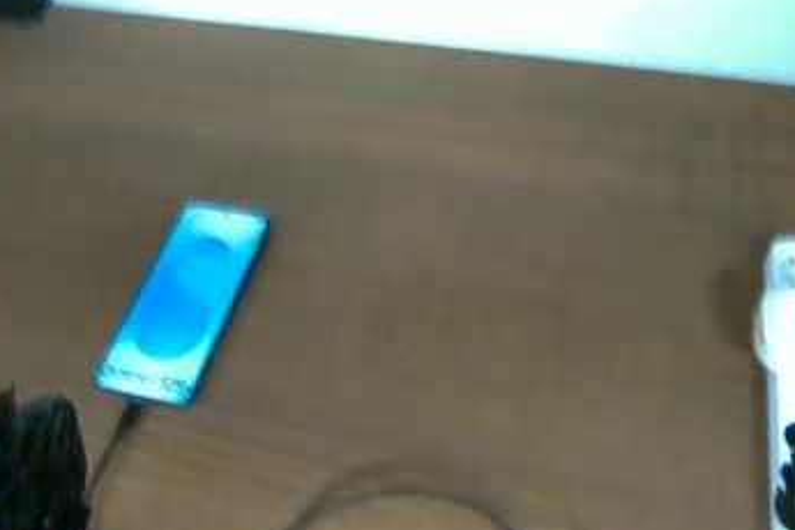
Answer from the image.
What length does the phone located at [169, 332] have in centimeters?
15.8
